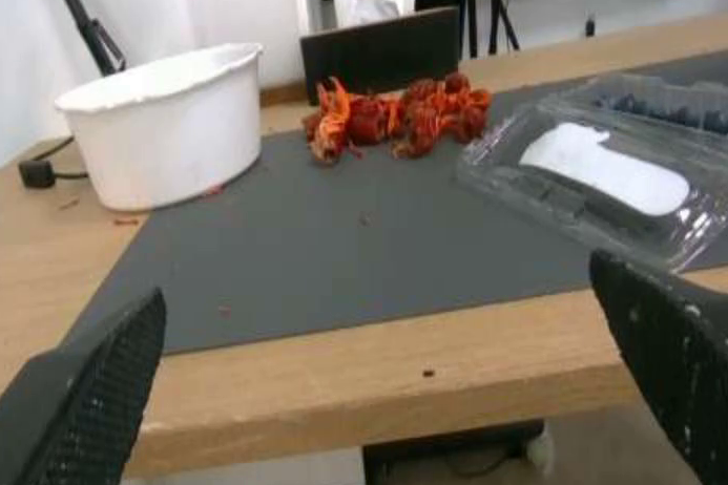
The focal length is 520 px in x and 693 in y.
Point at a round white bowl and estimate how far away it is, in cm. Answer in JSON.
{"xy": [169, 121], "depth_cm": 48.0}
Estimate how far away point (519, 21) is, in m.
2.778
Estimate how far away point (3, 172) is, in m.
0.744
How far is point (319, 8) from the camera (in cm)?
89.4
